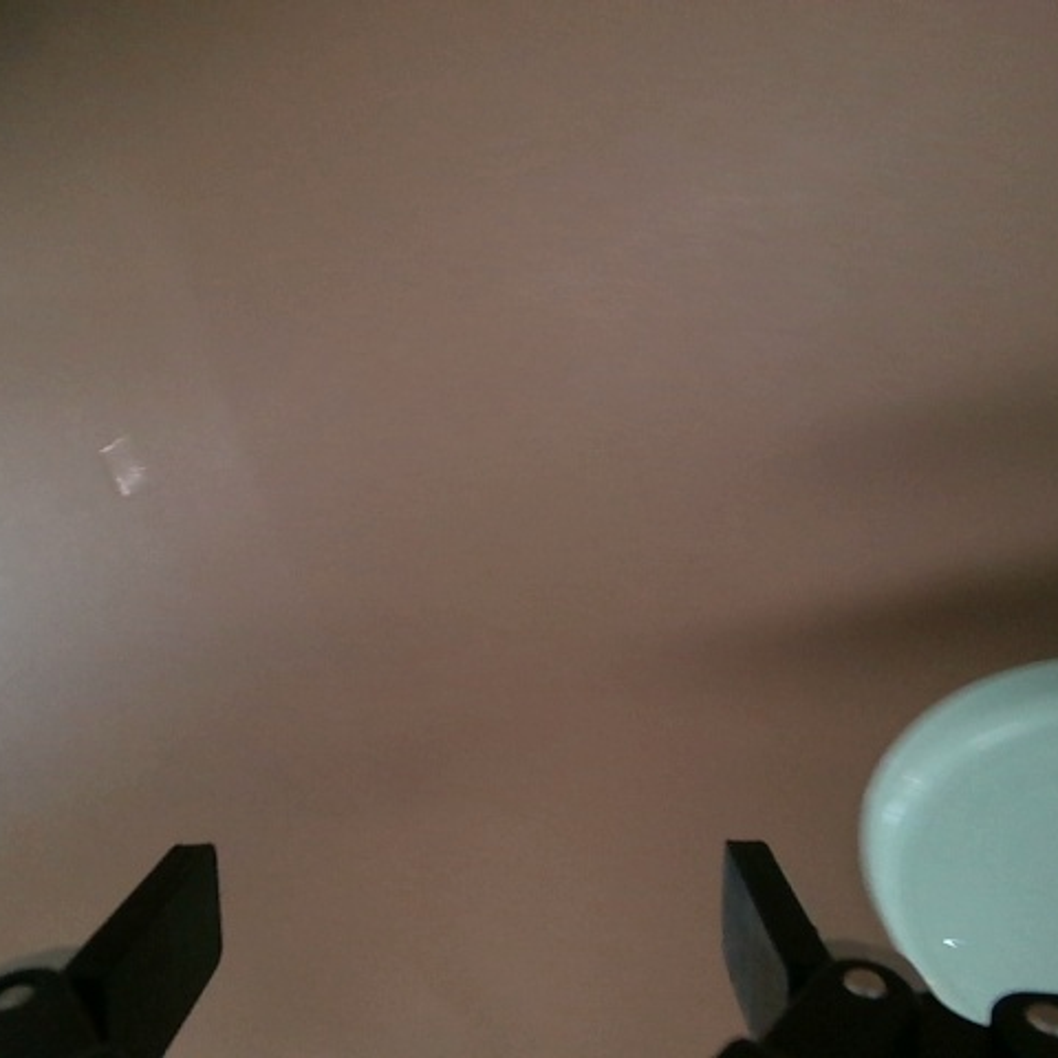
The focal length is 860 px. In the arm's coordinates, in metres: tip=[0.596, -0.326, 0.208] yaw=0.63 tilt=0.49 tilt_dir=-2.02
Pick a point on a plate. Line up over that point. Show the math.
Plate: at (1043, 814)
Spot straight below the gripper: (720, 540)
Gap right in the image ≈ 0.126 m
Gap up in the image ≈ -0.083 m
Image right, in the arm's axes = (cos(yaw), sin(yaw)) = (cos(0.63), sin(0.63)) = (0.808, 0.589)
Image up, in the arm's axes = (-sin(yaw), cos(yaw)) = (-0.589, 0.808)
Move = gap right * image right + gap up * image up = 0.126 * (0.808, 0.589) + (-0.083) * (-0.589, 0.808) = (0.151, 0.007) m
Goal = tip + move = (0.596, -0.326) + (0.151, 0.007) = (0.747, -0.319) m
Length of the move = sqrt(0.151^2 + 0.007^2) = 0.151 m
Already lined up (within 0.02 m)? 0.151 >= 0.02, so no
